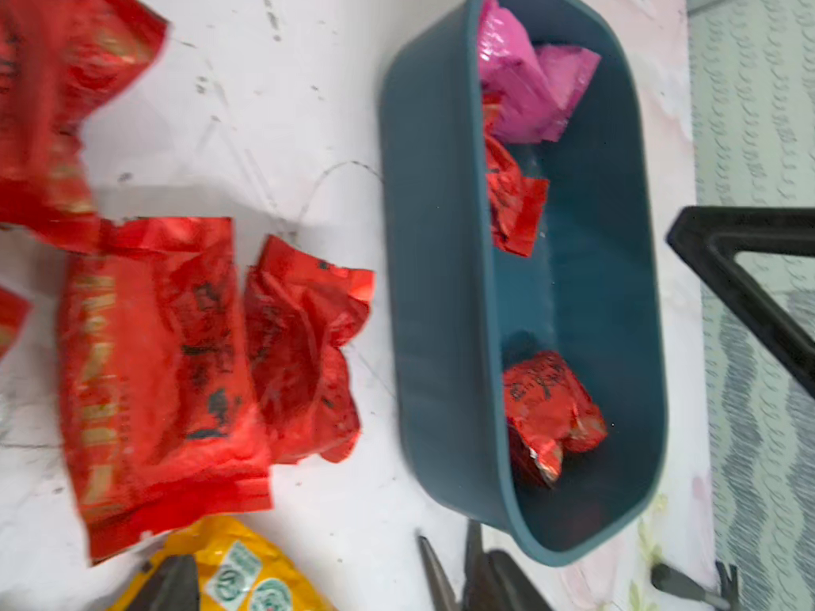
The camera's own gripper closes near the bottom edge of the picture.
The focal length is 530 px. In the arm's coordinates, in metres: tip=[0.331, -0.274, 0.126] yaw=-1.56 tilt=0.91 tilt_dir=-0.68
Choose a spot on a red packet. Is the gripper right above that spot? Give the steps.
Red packet: at (163, 430)
Where the gripper would land: (170, 511)
Error right in the image ≈ -0.005 m
Error up in the image ≈ 0.021 m
Image right, in the arm's axes = (cos(yaw), sin(yaw)) = (cos(-1.56), sin(-1.56)) = (0.011, -1.000)
Image up, in the arm's axes = (-sin(yaw), cos(yaw)) = (1.000, 0.011)
Move = error right × image right + error up × image up = -0.005 × (0.011, -1.000) + 0.021 × (1.000, 0.011) = (0.021, 0.005) m
Goal = tip + move = (0.331, -0.274) + (0.021, 0.005) = (0.352, -0.269) m
Distance to move = √(0.021² + 0.005²) = 0.022 m
Lined up (within 0.02 m)? 0.022 ≥ 0.02, so no
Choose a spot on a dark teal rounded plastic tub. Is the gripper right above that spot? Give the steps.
Dark teal rounded plastic tub: at (485, 305)
Where the gripper would land: (170, 511)
Error right in the image ≈ 0.109 m
Error up in the image ≈ 0.062 m
Image right, in the arm's axes = (cos(yaw), sin(yaw)) = (cos(-1.56), sin(-1.56)) = (0.011, -1.000)
Image up, in the arm's axes = (-sin(yaw), cos(yaw)) = (1.000, 0.011)
Move = error right × image right + error up × image up = 0.109 × (0.011, -1.000) + 0.062 × (1.000, 0.011) = (0.063, -0.108) m
Goal = tip + move = (0.331, -0.274) + (0.063, -0.108) = (0.394, -0.382) m
Distance to move = √(0.063² + (-0.108)²) = 0.125 m
Lined up (within 0.02 m)? 0.125 ≥ 0.02, so no
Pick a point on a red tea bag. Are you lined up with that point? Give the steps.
Red tea bag: at (306, 299)
Where the gripper would land: (170, 511)
Error right in the image ≈ 0.045 m
Error up in the image ≈ 0.061 m
Image right, in the arm's axes = (cos(yaw), sin(yaw)) = (cos(-1.56), sin(-1.56)) = (0.011, -1.000)
Image up, in the arm's axes = (-sin(yaw), cos(yaw)) = (1.000, 0.011)
Move = error right × image right + error up × image up = 0.045 × (0.011, -1.000) + 0.061 × (1.000, 0.011) = (0.061, -0.044) m
Goal = tip + move = (0.331, -0.274) + (0.061, -0.044) = (0.392, -0.318) m
Distance to move = √(0.061² + (-0.044)²) = 0.075 m
Lined up (within 0.02 m)? 0.075 ≥ 0.02, so no
